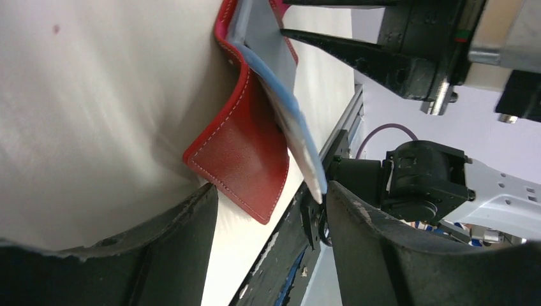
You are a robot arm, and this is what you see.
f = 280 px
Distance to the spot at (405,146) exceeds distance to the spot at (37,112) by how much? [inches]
I'd say 9.6 in.
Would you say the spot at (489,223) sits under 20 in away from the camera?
yes
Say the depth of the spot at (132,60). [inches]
4.4 in or so.
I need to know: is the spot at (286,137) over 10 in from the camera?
no
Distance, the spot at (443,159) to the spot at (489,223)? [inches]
That's roughly 3.2 in.
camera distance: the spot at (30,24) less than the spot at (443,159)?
yes
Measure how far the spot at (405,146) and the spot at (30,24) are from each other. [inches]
Around 13.2 in, point to point.
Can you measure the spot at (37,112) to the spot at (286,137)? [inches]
About 5.1 in apart.
